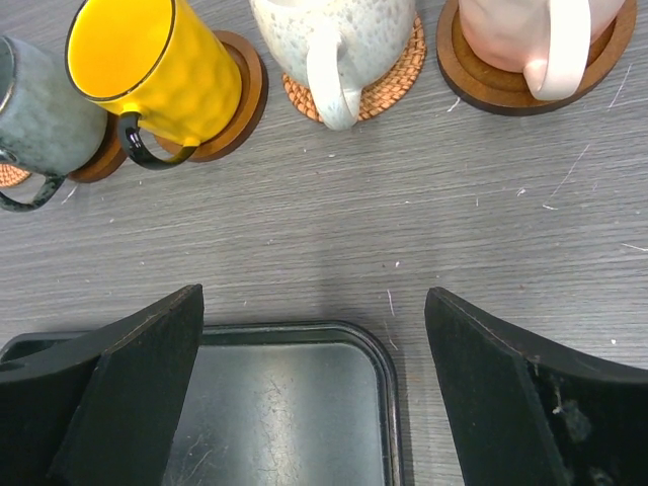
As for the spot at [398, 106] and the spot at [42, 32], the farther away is the spot at [42, 32].
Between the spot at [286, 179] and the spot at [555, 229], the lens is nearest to the spot at [555, 229].
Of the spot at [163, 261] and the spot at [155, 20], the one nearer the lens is the spot at [155, 20].
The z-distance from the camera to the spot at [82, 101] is 305 mm.
